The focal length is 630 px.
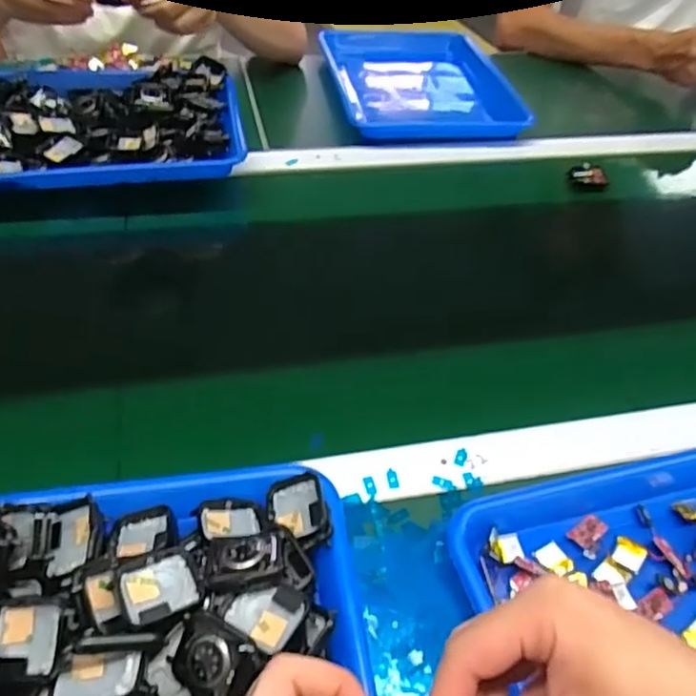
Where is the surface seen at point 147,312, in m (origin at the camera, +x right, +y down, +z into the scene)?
(-0.336, -0.060, 1.052)

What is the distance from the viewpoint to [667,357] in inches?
58.60

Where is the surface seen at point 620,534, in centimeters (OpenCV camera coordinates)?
(18.7, 12.8, 43.1)

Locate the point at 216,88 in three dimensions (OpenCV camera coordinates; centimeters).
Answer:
(-15.8, -31.4, 75.9)

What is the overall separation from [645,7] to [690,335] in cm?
71.8

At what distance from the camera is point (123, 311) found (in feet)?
3.375

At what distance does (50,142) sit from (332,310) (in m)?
1.069

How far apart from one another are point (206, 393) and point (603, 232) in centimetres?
126.3

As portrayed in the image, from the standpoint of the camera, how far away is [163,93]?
0.708 meters

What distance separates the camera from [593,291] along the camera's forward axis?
1577 mm

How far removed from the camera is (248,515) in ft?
1.346

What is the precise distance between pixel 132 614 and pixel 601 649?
0.760ft

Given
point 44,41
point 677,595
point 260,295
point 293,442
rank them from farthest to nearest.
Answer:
point 260,295 > point 44,41 > point 293,442 > point 677,595

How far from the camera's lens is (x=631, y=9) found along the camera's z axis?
1081 millimetres

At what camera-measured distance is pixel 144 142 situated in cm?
66.2

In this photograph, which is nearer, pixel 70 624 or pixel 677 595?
pixel 70 624

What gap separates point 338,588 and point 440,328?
1411 mm

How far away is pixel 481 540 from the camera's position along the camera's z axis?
0.408 meters

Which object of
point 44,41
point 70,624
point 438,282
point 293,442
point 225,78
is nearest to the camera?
point 70,624

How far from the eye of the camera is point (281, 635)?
32.9 cm

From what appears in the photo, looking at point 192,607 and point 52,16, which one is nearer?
point 192,607

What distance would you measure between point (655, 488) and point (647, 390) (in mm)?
1194
